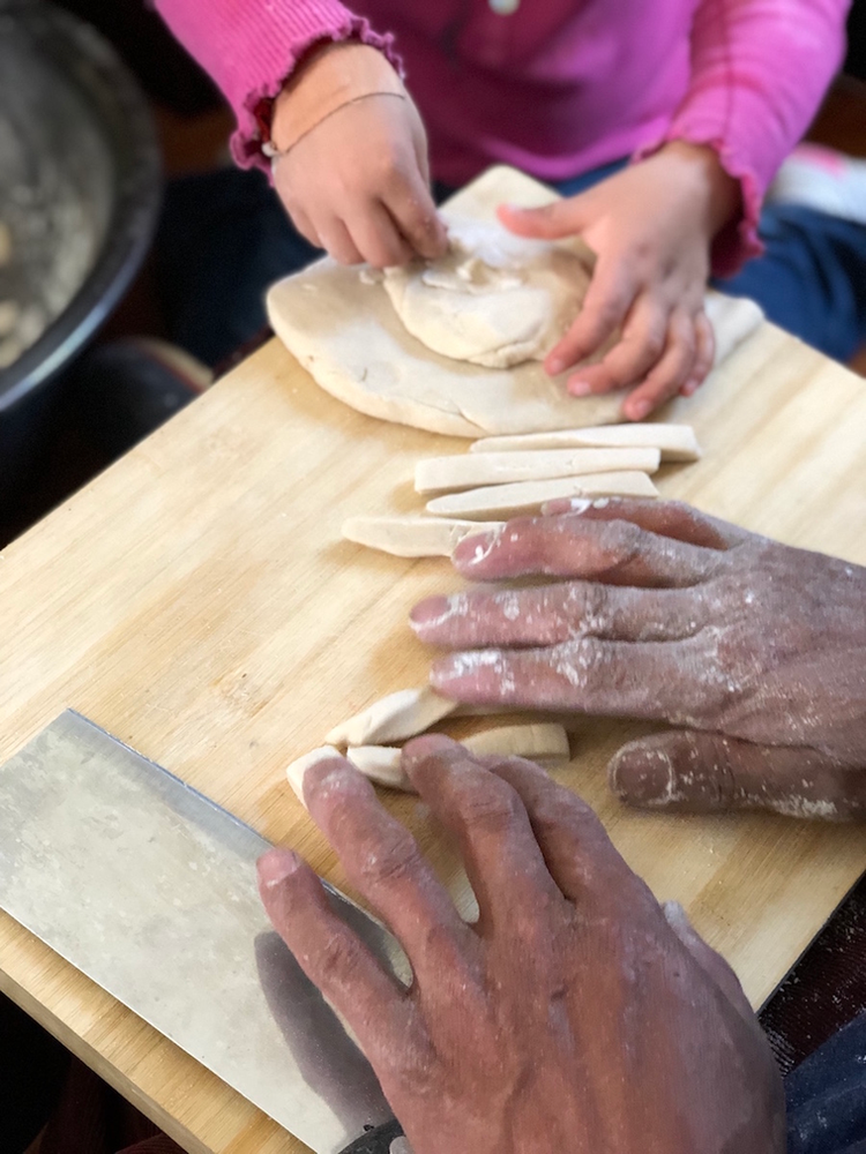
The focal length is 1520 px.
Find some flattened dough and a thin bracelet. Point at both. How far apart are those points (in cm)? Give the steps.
Flattened dough: at (427, 377), depth ≈ 67.6 cm
Thin bracelet: at (312, 128), depth ≈ 65.4 cm
Difference in the image plane ≈ 11.5 cm
Depth difference = 67.6 − 65.4 = 2.2 cm
Distance = √(difference in the image plane² + depth difference²) = √(11.5² + 2.2²) = 11.7 cm
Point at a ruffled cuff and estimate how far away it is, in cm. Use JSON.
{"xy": [276, 79], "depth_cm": 65.6}
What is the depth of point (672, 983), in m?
0.518
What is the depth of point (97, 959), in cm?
54.1
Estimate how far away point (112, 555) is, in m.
0.630
